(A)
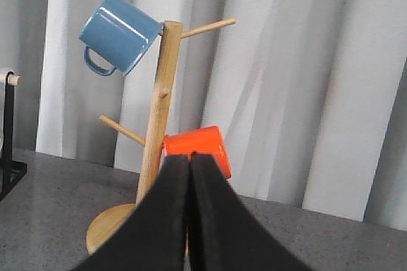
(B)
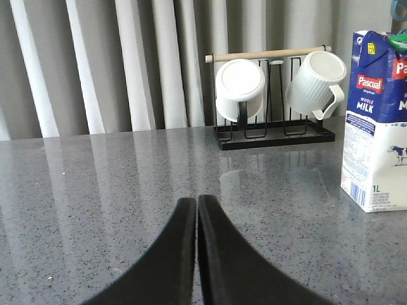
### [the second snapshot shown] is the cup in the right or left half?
Right

